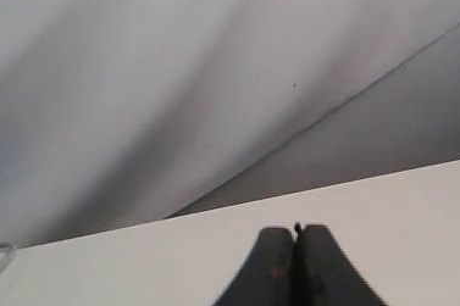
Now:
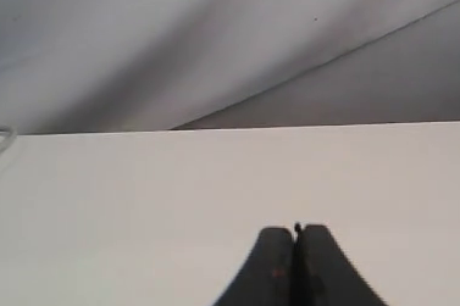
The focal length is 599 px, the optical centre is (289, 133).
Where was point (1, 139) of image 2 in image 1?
[3, 256]
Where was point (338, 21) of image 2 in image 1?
[317, 83]
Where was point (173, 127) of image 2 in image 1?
[170, 215]
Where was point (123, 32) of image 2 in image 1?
[111, 129]
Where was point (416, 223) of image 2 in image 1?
[419, 274]
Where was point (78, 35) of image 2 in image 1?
[68, 140]
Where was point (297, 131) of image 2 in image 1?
[290, 198]
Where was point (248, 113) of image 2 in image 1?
[244, 187]
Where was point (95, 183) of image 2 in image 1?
[97, 286]
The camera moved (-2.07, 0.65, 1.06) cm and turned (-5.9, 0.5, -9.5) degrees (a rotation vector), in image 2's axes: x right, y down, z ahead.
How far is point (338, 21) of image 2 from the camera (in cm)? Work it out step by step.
Same point in image 1: (317, 83)
Lens distortion: small
Corrected for the turn = (317, 83) rotated by (5.9, -0.5, 9.5) degrees = (325, 25)
Parallax in x = 325 - 338 = -13 px
Pixels from centre = 325 - 289 = 36 px
Depth = (focal length * move right - pixels from centre * move ahead) / parallax = (599 * (-2.07) - 36 * 1.06) / (-13) = (-1239.93 - 38.16) / (-13) = -1278.09 / (-13) = 98.3 cm
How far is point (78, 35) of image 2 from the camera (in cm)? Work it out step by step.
Same point in image 1: (68, 140)
Lens distortion: small
Corrected for the turn = (68, 140) rotated by (5.9, -0.5, 9.5) degrees = (67, 41)
Parallax in x = 67 - 78 = -11 px
Pixels from centre = 67 - 289 = -222 px
Depth = (focal length * move right - pixels from centre * move ahead) / parallax = (599 * (-2.07) - (-222) * 1.06) / (-11) = (-1239.93 - (-235.32)) / (-11) = -1004.61 / (-11) = 91.3 cm
